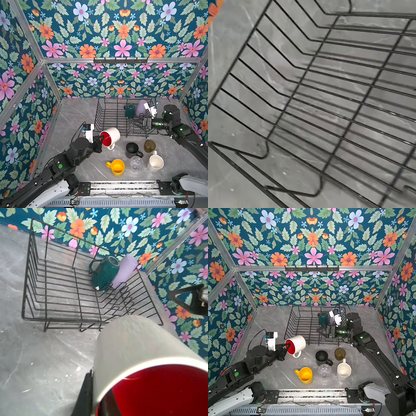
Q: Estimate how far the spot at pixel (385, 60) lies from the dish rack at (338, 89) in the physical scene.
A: The distance is about 7.0 cm.
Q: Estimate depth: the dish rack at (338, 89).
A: Estimated at 42.7 cm.
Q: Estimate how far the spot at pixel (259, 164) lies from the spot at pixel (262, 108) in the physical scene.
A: It comes to 10.7 cm.
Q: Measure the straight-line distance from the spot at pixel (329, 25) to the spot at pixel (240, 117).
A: About 22.4 cm apart.
